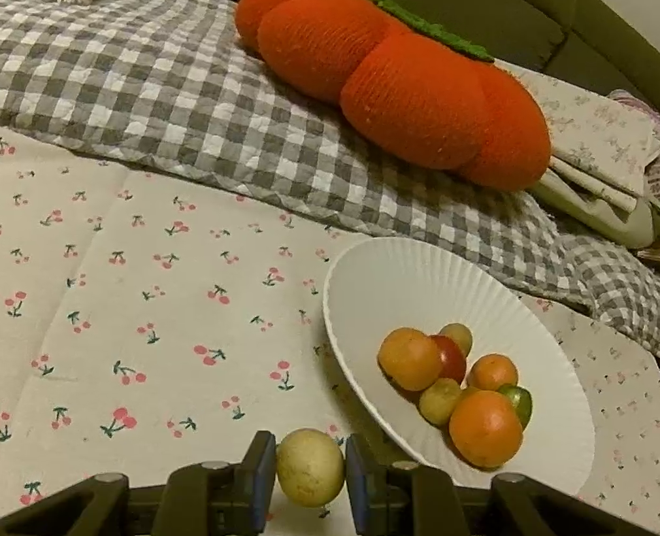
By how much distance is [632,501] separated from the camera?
1.014ft

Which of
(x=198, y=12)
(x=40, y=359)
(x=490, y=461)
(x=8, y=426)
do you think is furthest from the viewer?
(x=198, y=12)

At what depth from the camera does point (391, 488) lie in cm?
10.4

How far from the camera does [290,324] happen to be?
0.947 feet

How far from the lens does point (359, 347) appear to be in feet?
0.878

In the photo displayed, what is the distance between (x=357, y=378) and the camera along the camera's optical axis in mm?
234

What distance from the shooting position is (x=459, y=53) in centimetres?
45.3

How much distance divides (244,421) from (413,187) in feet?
0.917

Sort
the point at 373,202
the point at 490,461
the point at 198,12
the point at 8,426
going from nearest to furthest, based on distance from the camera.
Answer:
the point at 8,426 < the point at 490,461 < the point at 373,202 < the point at 198,12

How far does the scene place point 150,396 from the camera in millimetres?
219

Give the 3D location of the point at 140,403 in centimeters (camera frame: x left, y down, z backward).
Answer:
(9.1, 6.3, -21.3)

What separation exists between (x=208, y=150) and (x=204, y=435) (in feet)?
0.734

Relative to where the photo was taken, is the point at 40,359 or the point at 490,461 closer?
the point at 40,359

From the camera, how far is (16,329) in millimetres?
208

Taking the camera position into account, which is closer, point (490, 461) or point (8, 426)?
point (8, 426)

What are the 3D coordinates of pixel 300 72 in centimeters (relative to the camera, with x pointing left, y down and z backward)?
(2.4, -16.7, -39.1)

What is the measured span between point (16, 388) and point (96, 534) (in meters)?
0.159

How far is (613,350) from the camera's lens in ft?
1.508

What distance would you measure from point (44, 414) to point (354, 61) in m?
0.337

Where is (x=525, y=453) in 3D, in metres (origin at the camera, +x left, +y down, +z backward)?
(-0.125, 0.113, -0.274)

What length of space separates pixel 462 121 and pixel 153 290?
28.1 centimetres

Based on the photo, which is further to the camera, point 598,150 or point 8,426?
point 598,150

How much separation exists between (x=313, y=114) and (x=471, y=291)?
20.2 centimetres
